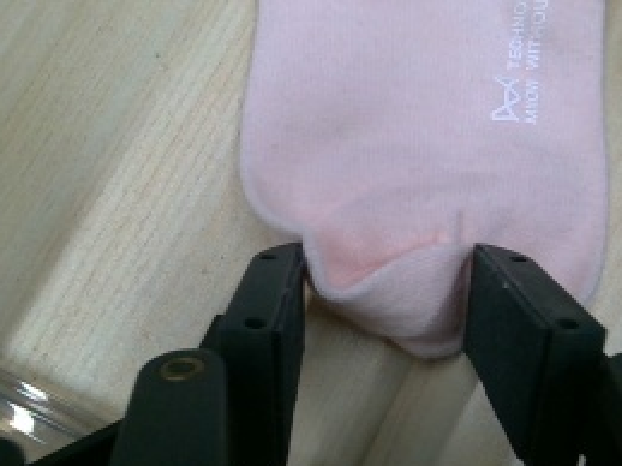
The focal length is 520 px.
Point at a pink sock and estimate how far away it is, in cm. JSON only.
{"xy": [421, 145], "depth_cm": 10.4}
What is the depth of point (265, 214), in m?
0.108
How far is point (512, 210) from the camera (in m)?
0.102
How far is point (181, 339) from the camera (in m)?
0.111
